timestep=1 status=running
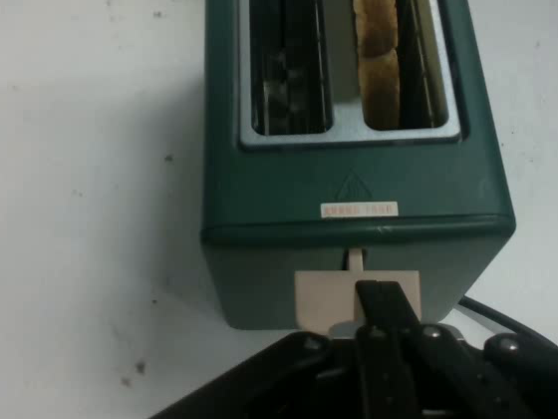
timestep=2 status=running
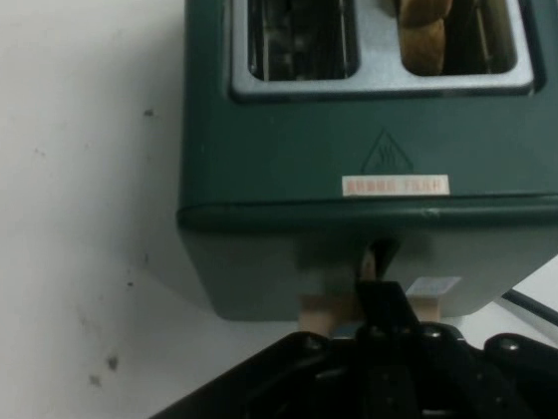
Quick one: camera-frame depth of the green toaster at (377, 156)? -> 175 mm
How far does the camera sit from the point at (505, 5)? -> 195 mm
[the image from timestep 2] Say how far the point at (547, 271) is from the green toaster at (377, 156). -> 200 mm
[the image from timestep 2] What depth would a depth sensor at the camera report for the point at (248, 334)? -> 319 mm
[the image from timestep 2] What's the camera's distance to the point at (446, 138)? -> 176 mm
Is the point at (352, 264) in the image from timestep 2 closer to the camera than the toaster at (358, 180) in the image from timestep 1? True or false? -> true
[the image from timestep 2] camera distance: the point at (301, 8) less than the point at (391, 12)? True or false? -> false
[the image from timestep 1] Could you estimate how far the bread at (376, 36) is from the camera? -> 235 mm
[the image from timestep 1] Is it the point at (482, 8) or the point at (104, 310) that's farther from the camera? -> the point at (482, 8)
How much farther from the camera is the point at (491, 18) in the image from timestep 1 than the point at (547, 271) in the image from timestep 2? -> 151 mm
